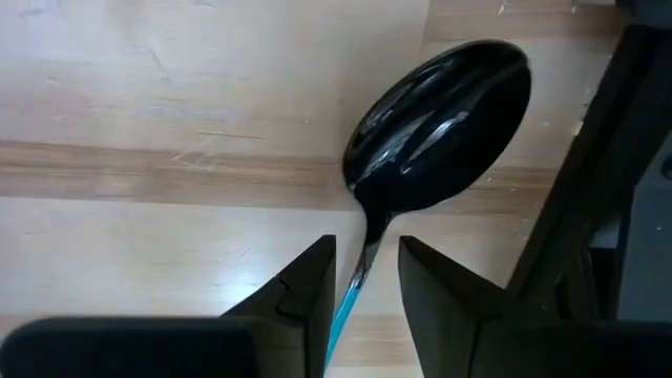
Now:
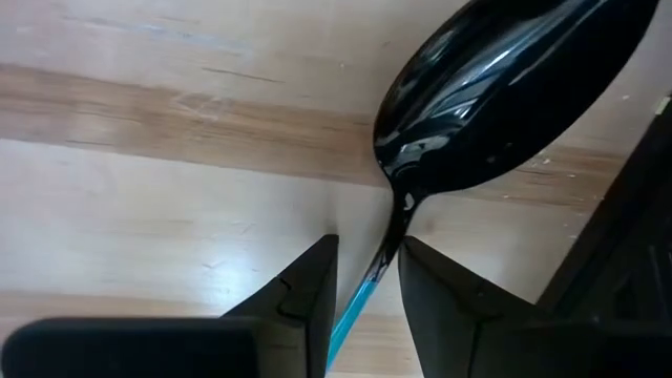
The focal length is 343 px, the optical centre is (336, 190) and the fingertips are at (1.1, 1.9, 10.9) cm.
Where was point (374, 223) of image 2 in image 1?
[352, 240]
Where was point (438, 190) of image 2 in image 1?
[404, 210]
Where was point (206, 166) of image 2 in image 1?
[206, 206]
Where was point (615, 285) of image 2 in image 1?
[555, 280]
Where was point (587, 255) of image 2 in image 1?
[535, 253]
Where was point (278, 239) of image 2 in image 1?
[271, 258]
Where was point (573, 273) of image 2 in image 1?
[527, 268]
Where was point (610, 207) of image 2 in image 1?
[548, 213]
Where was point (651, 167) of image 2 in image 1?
[573, 179]
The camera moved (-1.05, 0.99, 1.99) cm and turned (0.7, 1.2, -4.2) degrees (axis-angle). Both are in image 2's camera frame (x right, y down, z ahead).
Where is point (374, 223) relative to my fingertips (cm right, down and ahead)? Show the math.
In image 1: (352, 240)
Lens distortion: small
With the camera's turn undone = (352, 240) rotated by (-0.7, -1.2, 4.2) degrees = (341, 245)
Parallax in x = 341 - 374 = -33 px
Pixels from centre = 341 - 336 = 5 px
Depth = (focal length · move right - pixels from centre · move ahead) / parallax = (343 · (-1.05) - 5 · 1.99) / (-33) = (-360.15 - 9.95) / (-33) = -370.1 / (-33) = 11.2 cm
Right of the camera = (x - centre x) · depth / focal length = (374 - 336) · 11.2 / 343 = 1.2 cm
Down from the camera = (y - centre y) · depth / focal length = (223 - 190) · 11.2 / 343 = 1.1 cm
Offset = (right, down, depth) - fingertips = (1.2, 1.1, 11.2) - (1.1, 1.9, 10.9) = (0.1, -0.8, 0.3) cm
Between the fingers? maybe
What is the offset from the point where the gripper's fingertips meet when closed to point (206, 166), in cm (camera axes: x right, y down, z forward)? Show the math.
In image 1: (206, 206)
Lens distortion: small
With the camera's turn undone = (206, 206) rotated by (-0.7, -1.2, 4.2) degrees = (197, 200)
Parallax in y = 200 - 166 = 34 px
Pixels from centre = 200 - 190 = 10 px
Depth = (focal length · move down - pixels from centre · move ahead) / parallax = (343 · 0.99 - 10 · 1.99) / 34 = (339.57 - 19.9) / 34 = 319.67 / 34 = 9.4 cm
Right of the camera = (x - centre x) · depth / focal length = (206 - 336) · 9.4 / 343 = -3.6 cm
Down from the camera = (y - centre y) · depth / focal length = (166 - 190) · 9.4 / 343 = -0.7 cm
Offset = (right, down, depth) - fingertips = (-3.6, -0.7, 9.4) - (1.1, 1.9, 10.9) = (-4.7, -2.6, -1.5) cm
Between the fingers? no
